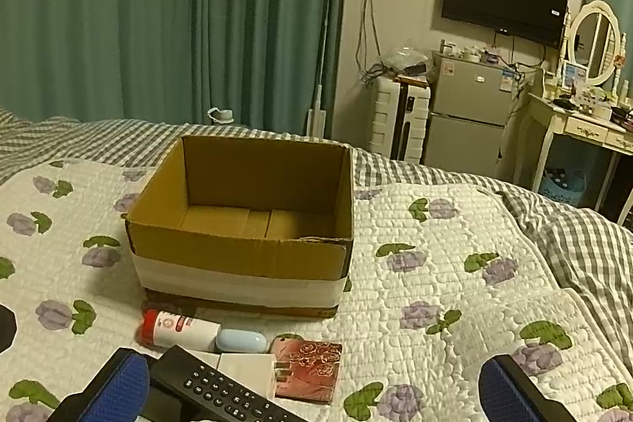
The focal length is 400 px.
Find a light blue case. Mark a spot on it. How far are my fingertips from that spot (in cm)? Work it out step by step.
Where the fingertips would meet: pixel (318, 348), depth: about 12.9 cm
Light blue case: pixel (241, 341), depth: about 35.3 cm
Ahead = object depth - fingertip depth = 35.3 - 12.9 = 22.4 cm
Right of the fingertips: about -6.9 cm
Down from the fingertips: about 5.8 cm
Distance = sqrt(ahead^2 + right^2 + down^2) = sqrt(22.4^2 + (-6.9)^2 + 5.8^2) = 24.1 cm
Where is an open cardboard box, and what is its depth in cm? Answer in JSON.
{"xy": [246, 257], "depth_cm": 35.5}
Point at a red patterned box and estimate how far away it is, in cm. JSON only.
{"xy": [310, 370], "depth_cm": 35.9}
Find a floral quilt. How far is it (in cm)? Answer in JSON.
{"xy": [445, 321], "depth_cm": 39.6}
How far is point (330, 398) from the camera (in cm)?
33.3
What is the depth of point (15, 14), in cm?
89.4
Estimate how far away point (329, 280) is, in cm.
37.7
